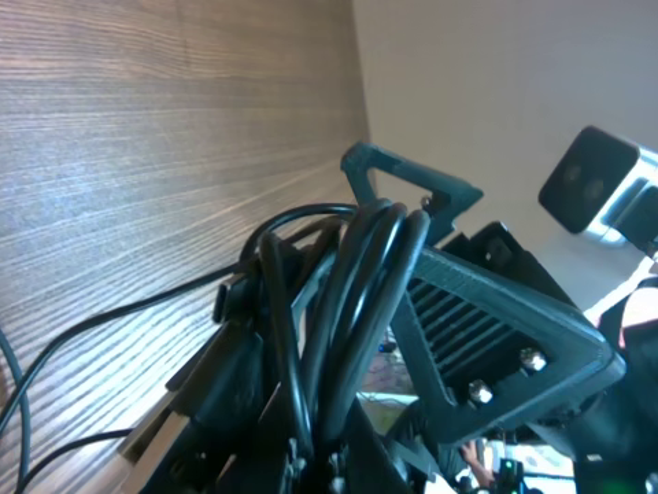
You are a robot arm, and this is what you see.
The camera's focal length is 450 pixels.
1. For the spot at pixel (340, 69) and the spot at pixel (291, 100), whose distance to the camera is larger? Reply in plain English.
It would be the spot at pixel (340, 69).
2. For the spot at pixel (470, 253) and the spot at pixel (154, 260), whose distance to the camera is larger? Reply in plain English.
It would be the spot at pixel (154, 260).
3. For the spot at pixel (141, 313) and the spot at pixel (52, 220), whose distance to the camera is larger? Reply in plain English.
It would be the spot at pixel (141, 313).
